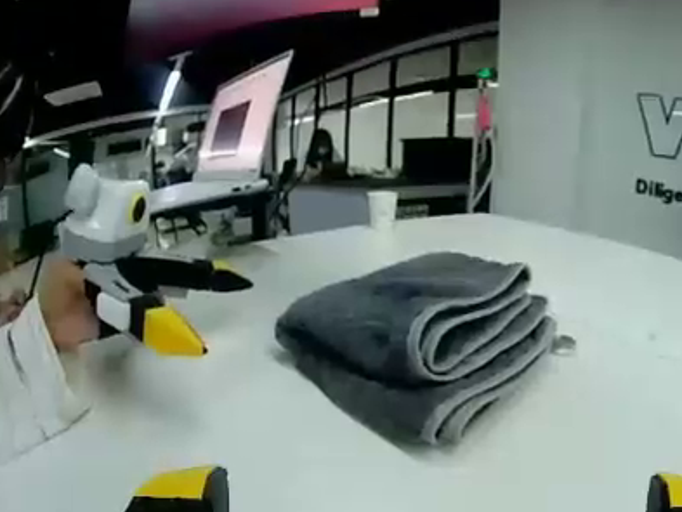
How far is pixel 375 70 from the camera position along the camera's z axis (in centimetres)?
468.9

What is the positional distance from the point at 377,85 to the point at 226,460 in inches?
203.93

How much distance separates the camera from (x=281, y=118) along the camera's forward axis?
6.591m

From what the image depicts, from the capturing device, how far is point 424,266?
334 mm

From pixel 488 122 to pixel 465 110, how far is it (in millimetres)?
1235

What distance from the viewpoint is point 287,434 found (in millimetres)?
214

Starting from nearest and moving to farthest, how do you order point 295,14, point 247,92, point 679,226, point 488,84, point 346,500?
point 346,500
point 295,14
point 247,92
point 679,226
point 488,84

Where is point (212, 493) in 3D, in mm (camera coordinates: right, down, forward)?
(-41, 64, 84)

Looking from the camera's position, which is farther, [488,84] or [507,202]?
[488,84]

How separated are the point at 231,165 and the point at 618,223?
98.34 inches

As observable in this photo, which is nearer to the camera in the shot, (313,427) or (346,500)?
(346,500)

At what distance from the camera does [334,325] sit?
25.8 centimetres

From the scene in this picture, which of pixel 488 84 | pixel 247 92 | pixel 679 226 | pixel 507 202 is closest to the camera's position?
pixel 247 92

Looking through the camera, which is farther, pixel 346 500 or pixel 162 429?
pixel 162 429

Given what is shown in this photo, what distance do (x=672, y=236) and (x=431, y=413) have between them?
260.2 centimetres

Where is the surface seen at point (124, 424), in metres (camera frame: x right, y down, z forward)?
(-0.173, 0.114, 0.221)

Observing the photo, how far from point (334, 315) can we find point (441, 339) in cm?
8.2

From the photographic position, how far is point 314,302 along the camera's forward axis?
0.940 feet

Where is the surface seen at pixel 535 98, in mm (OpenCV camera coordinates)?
(1387, -1274, 2342)

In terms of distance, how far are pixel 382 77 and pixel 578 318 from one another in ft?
16.196

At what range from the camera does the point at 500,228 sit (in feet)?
2.966

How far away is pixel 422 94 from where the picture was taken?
406.2 cm

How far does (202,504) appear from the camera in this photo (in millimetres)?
77
